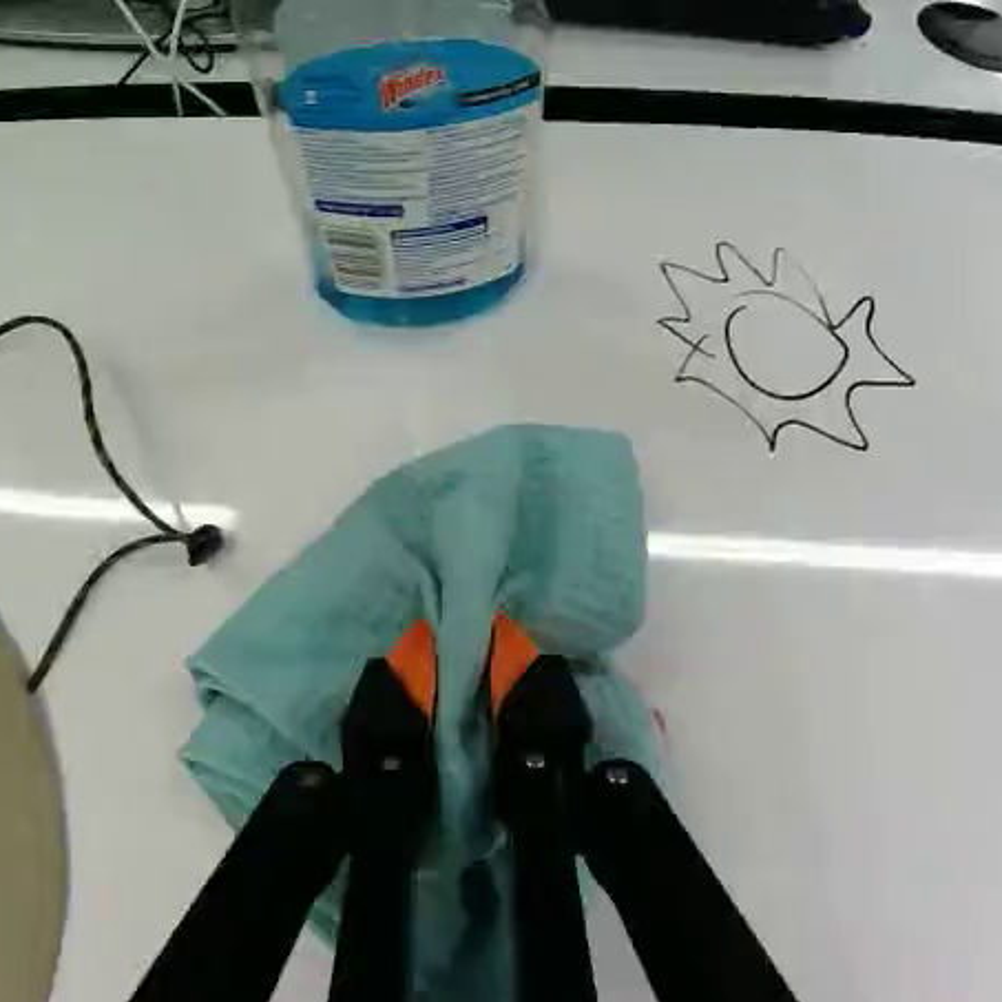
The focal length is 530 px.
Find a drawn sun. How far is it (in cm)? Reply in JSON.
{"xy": [784, 355], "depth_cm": 27.2}
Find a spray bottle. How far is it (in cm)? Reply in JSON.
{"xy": [405, 178], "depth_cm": 20.6}
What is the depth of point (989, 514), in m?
0.239
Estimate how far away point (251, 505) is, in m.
0.243
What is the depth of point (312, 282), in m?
0.290
